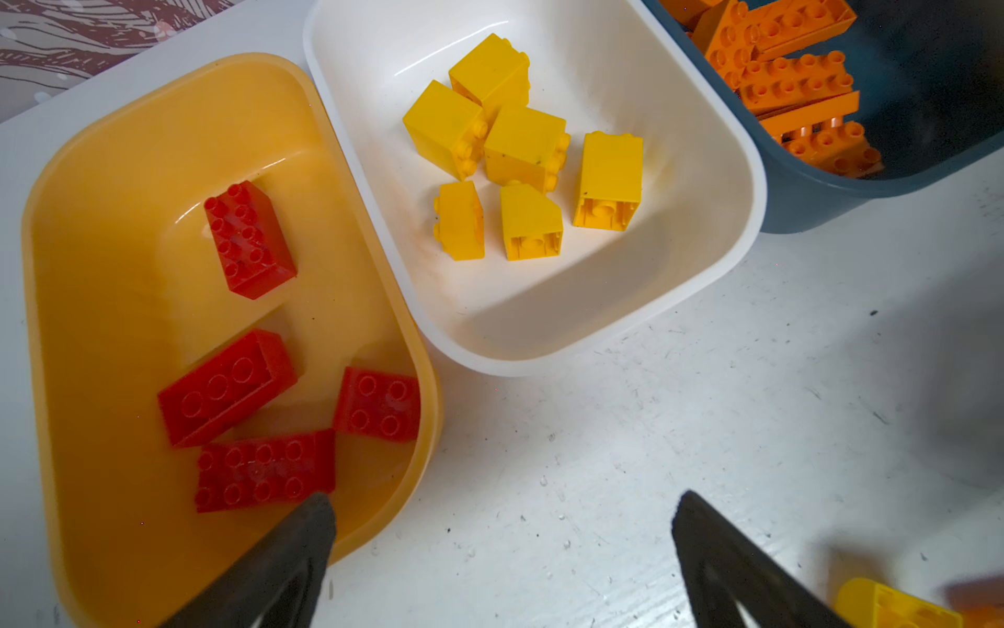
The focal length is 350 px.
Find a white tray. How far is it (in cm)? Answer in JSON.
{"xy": [679, 217], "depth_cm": 20.0}
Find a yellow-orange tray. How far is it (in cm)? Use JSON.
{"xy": [109, 217], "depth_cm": 21.3}
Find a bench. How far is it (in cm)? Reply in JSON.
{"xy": [706, 407], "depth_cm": 18.9}
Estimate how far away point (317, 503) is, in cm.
8.9
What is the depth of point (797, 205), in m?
0.164
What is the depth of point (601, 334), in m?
0.137
